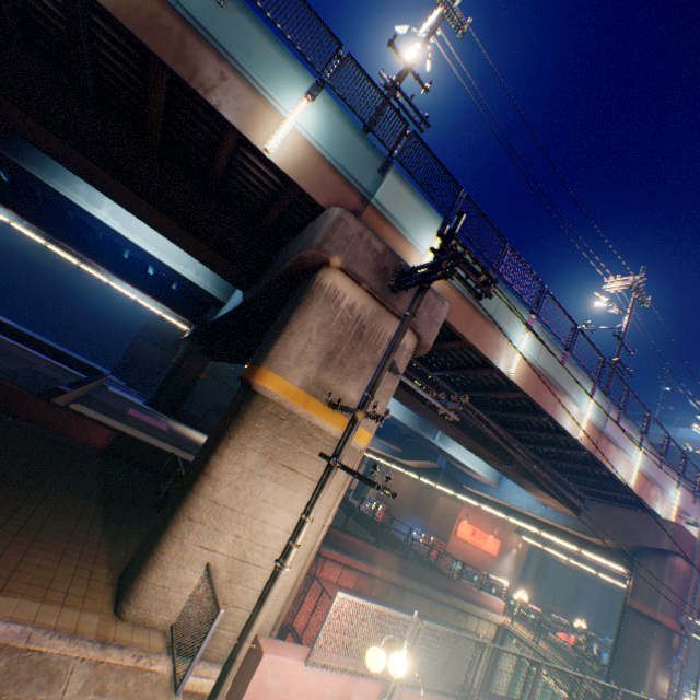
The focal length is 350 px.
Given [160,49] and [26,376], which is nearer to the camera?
[160,49]

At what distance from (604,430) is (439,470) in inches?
719

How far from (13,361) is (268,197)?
21551mm

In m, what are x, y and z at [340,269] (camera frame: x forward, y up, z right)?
(8.10, 1.86, -0.22)

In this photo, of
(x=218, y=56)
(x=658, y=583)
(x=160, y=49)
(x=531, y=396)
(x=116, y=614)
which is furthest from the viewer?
(x=658, y=583)

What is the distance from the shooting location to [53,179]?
13094 millimetres

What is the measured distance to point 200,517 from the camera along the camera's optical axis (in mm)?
6613

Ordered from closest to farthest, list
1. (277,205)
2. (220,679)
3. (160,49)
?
(220,679) < (160,49) < (277,205)

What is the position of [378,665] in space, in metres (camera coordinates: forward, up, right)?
(4.96, -4.48, 0.41)

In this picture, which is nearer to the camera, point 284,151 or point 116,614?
point 116,614

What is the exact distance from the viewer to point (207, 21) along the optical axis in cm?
745

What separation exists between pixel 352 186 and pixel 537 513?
22738 millimetres

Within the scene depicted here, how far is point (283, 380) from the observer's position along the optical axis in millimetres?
7398

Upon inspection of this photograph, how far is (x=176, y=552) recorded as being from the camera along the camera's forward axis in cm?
641

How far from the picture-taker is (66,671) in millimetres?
4633

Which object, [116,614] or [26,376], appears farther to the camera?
[26,376]

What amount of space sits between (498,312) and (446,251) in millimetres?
5580

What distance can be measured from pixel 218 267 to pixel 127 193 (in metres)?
3.17

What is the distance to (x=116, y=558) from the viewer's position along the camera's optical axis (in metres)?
7.58

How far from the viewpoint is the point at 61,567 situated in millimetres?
6449

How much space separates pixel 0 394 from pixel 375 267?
13617 mm

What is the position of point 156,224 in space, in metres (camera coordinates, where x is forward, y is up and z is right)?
(11.16, 3.99, -6.16)

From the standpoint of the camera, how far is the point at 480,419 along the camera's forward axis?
53.9 feet
